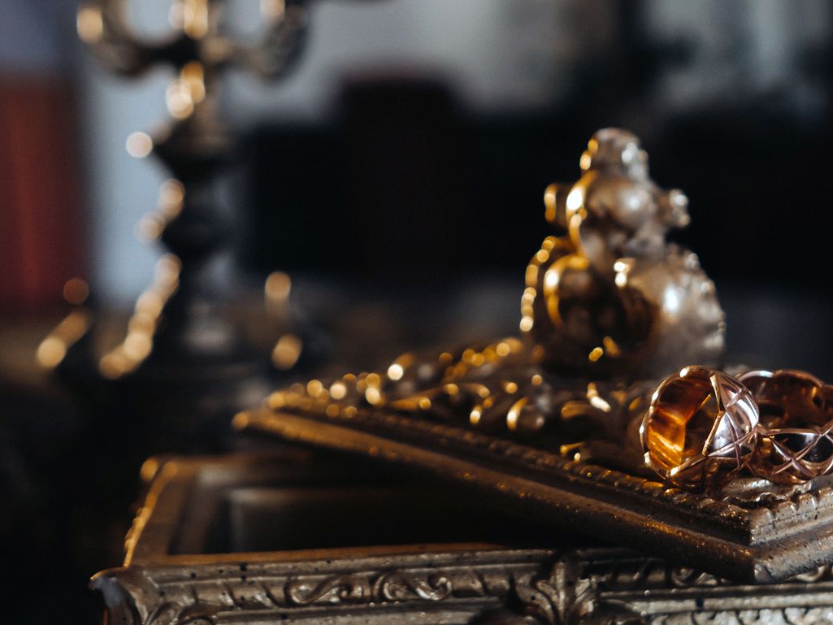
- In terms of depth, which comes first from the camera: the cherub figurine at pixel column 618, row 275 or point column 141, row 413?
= cherub figurine at pixel column 618, row 275
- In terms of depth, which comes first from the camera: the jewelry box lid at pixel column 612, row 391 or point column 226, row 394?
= jewelry box lid at pixel column 612, row 391
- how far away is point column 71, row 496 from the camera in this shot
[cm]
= 49.1
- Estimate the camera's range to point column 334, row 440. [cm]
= 40.2
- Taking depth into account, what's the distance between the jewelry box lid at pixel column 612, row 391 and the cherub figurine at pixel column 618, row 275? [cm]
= 2.6
